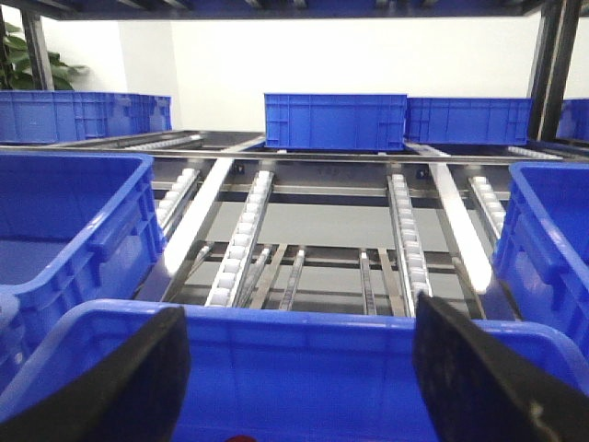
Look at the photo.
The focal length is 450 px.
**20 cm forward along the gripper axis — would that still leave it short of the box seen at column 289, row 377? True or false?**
True

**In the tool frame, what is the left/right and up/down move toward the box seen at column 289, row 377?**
Left: 0.7 cm; down: 22.4 cm

